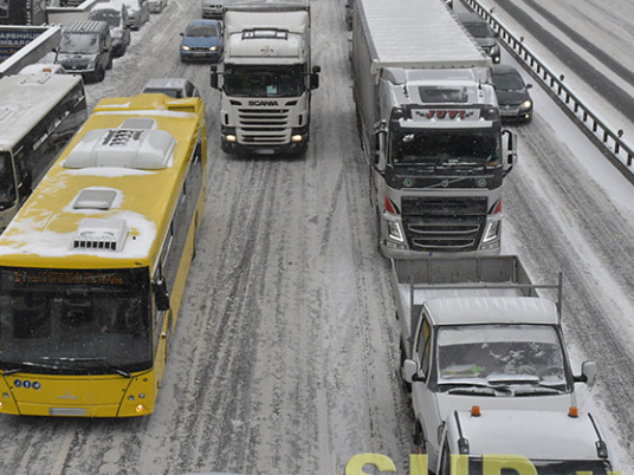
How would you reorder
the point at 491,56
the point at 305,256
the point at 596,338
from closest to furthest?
the point at 596,338, the point at 305,256, the point at 491,56

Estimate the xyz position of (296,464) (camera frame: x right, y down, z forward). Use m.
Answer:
(-0.26, 2.85, 13.74)

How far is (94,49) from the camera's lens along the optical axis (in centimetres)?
3496

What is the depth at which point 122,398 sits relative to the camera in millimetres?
13792

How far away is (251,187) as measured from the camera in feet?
82.6

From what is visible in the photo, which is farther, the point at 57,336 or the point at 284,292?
the point at 284,292

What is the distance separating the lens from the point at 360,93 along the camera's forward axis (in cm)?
2772

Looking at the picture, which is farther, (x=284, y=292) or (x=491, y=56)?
(x=491, y=56)

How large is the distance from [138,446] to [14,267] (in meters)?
2.84

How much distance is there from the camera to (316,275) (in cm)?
2002

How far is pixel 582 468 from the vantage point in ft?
35.5

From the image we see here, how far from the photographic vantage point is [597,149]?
29.0 metres

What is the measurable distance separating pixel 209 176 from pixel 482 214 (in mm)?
8105

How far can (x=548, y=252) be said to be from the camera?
21.6 metres

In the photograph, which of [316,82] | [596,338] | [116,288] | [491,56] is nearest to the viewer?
[116,288]

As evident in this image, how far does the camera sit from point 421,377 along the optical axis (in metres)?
13.4

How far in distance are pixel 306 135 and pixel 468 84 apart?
23.3 ft

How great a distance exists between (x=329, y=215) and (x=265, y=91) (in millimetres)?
4547

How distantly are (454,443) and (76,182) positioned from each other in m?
7.75

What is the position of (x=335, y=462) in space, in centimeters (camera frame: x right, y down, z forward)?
(23, 283, 1384)

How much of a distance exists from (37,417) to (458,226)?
8.72 meters

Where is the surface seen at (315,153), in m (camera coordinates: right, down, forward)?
(-0.05, -2.16, 28.04)

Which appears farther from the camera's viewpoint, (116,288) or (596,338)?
(596,338)
